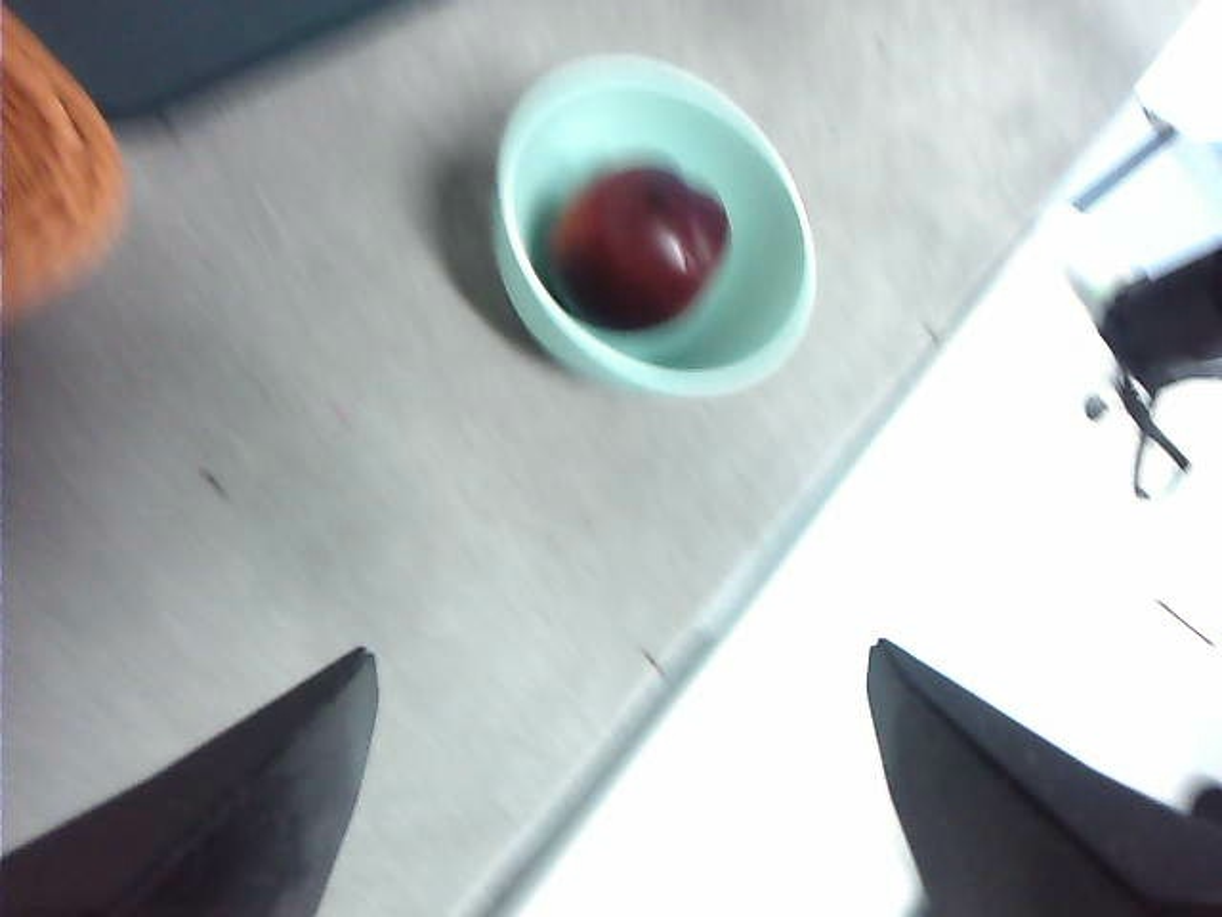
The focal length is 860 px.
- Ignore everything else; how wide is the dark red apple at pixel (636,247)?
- 54 mm
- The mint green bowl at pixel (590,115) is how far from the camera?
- 316 mm
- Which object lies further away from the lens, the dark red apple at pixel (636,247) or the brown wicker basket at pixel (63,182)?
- the dark red apple
